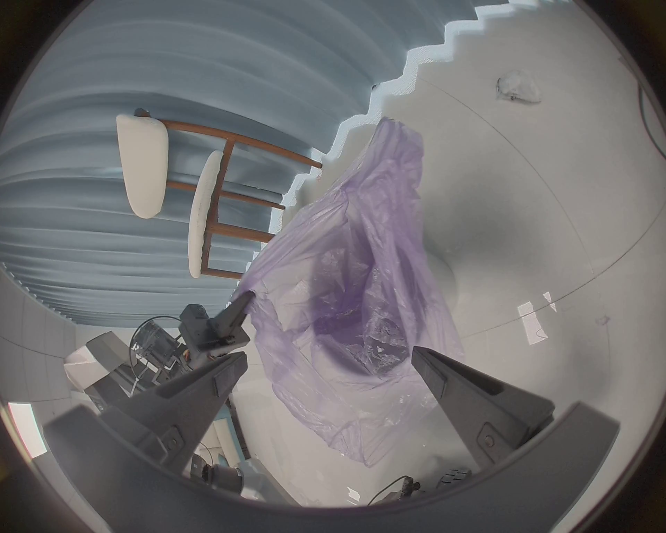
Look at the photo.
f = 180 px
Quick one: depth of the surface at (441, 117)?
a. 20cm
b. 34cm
b
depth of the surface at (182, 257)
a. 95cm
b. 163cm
a
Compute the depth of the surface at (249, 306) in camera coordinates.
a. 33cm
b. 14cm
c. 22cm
c
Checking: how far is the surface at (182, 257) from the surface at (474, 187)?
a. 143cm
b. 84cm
a
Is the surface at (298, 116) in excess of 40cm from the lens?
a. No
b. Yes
b
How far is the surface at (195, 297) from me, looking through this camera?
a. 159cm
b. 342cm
a
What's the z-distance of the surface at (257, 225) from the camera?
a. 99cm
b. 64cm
a
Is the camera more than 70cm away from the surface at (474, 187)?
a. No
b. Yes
a
